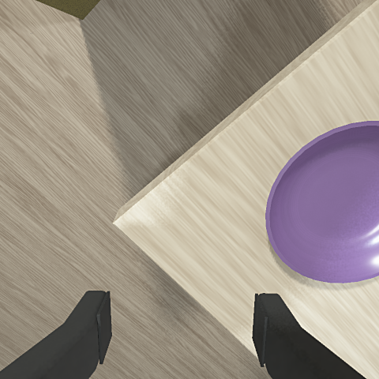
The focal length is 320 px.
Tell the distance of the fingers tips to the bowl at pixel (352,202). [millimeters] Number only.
168
